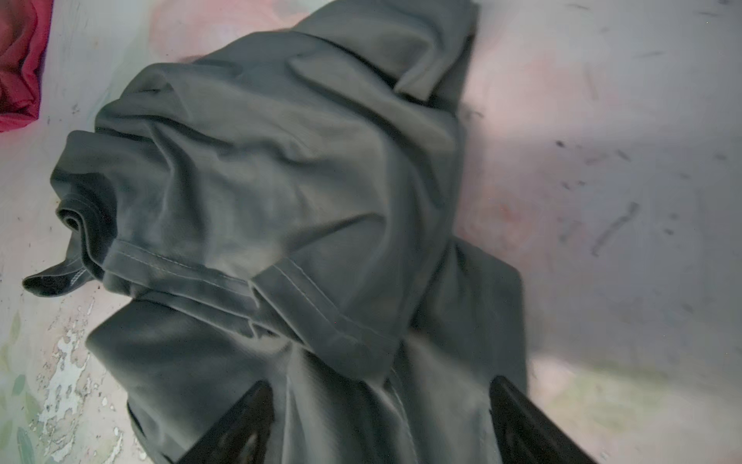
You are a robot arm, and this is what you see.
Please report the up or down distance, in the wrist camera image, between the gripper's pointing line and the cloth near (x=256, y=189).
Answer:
4.4 centimeters up
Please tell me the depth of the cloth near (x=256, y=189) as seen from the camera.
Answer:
15.5 centimeters
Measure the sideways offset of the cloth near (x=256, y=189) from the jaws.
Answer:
7.0 centimeters left
